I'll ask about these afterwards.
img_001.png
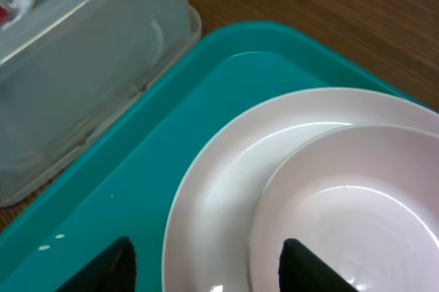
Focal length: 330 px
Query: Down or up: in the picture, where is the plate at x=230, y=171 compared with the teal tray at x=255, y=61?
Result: Down.
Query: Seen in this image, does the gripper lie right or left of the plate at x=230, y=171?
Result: Left.
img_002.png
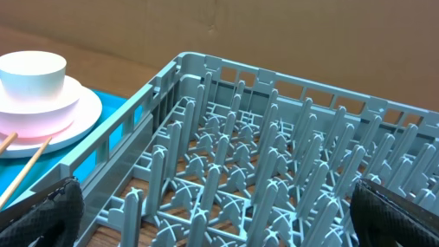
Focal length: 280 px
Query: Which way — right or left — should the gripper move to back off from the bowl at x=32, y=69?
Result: Right.
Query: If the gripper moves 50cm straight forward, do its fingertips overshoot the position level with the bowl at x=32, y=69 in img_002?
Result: Yes.
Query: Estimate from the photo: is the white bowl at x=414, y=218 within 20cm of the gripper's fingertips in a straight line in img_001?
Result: Yes.
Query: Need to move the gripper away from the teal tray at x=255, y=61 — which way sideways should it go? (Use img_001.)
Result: Left.
